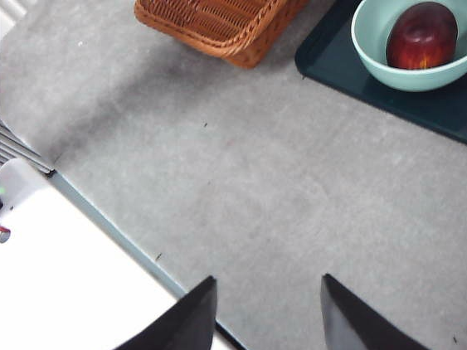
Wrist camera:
<question>I need to point straight at the plum. How much left/right, how much up/down? Reply in plain English.</question>
<answer>Lining the jaws up with the plum requires a translation of 0.13 m right and 0.09 m up.</answer>
<question>Along the tool's pointing axis, how far past the tip is the plum? Reply in plain English.</question>
<answer>The remaining forward travel before the fingers are even with the plum is 0.23 m.</answer>
